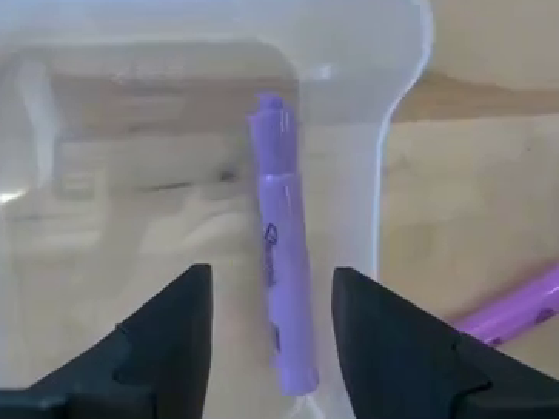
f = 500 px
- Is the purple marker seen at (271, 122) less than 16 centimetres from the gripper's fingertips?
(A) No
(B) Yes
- (B)
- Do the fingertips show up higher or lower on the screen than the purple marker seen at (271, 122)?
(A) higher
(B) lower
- (B)
